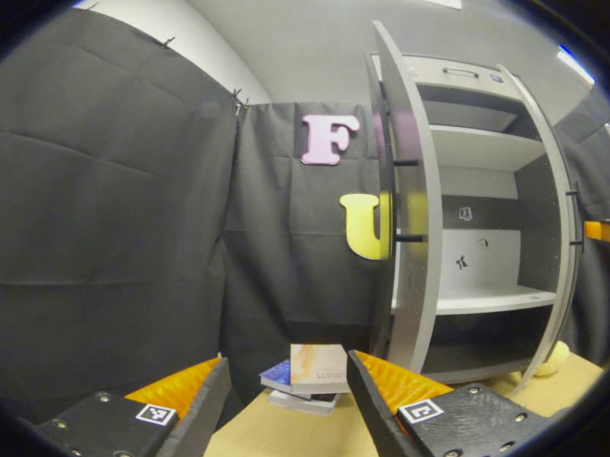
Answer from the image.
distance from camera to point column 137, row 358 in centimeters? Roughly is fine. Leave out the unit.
51
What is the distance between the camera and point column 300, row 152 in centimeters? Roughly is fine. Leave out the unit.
106
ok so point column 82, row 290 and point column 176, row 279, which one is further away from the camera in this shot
point column 176, row 279
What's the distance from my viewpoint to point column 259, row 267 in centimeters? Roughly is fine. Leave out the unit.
94
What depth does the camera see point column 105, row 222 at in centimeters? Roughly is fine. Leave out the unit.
50
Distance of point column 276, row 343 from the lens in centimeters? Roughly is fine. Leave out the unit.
89
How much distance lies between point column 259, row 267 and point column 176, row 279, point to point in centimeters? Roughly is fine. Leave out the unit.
33
